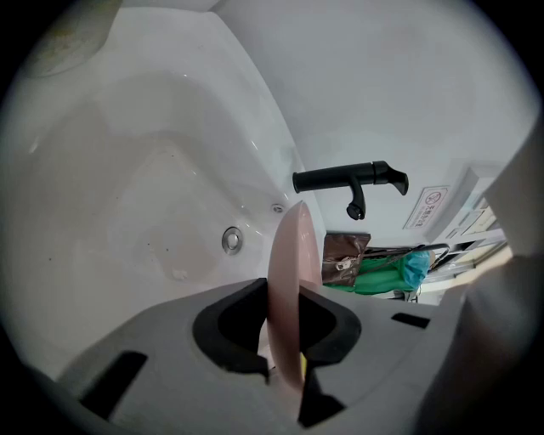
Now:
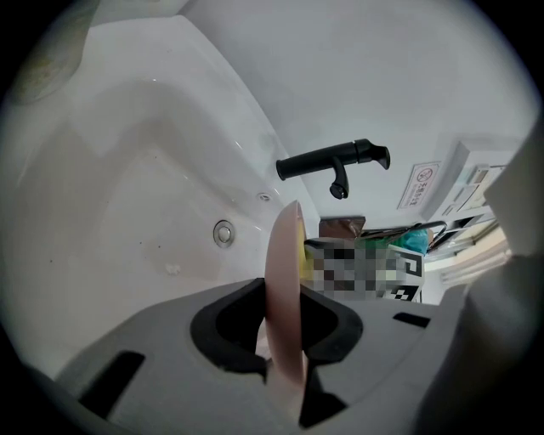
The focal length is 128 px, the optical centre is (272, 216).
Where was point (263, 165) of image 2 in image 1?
[280, 176]
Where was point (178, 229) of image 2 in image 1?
[187, 233]
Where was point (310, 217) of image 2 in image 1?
[317, 229]
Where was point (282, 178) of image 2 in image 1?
[297, 191]
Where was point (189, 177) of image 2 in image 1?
[204, 181]
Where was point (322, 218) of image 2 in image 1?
[328, 232]
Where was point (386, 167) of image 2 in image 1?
[403, 193]
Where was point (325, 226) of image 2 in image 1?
[330, 240]
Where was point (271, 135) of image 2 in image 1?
[290, 147]
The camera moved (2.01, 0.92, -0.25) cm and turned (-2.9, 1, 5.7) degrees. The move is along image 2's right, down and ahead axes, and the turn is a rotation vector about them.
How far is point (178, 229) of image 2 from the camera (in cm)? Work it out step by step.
In image 1: (187, 233)
Lens distortion: too large to triangulate
Depth: about 18.2 cm
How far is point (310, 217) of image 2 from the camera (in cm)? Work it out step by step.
In image 1: (317, 229)
Lens distortion: small
With the camera's turn undone = (317, 229) rotated by (2.9, -1, -5.7) degrees = (315, 218)
Disparity in x = 315 - 310 = 5 px, too small to triangulate
Depth: about 44.2 cm
